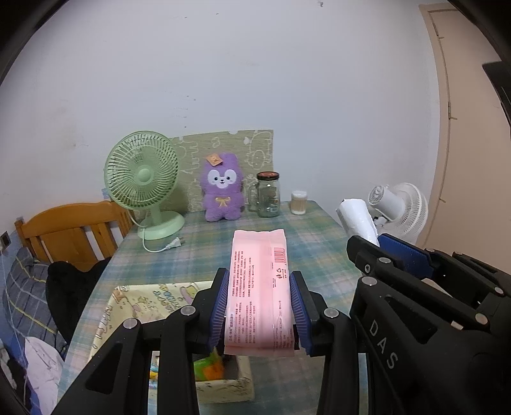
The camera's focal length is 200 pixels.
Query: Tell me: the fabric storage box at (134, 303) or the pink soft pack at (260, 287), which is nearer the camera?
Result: That would be the pink soft pack.
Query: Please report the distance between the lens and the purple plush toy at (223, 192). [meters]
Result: Estimated at 0.604 m.
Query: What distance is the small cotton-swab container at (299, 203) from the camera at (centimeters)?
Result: 64.9 cm from the camera.
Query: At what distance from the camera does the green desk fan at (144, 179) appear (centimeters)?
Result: It's 42.5 cm away.
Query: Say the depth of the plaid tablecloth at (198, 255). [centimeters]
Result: Looks like 47.9 cm.
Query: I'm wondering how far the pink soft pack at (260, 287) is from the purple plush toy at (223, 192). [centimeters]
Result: I get 52.0 cm.
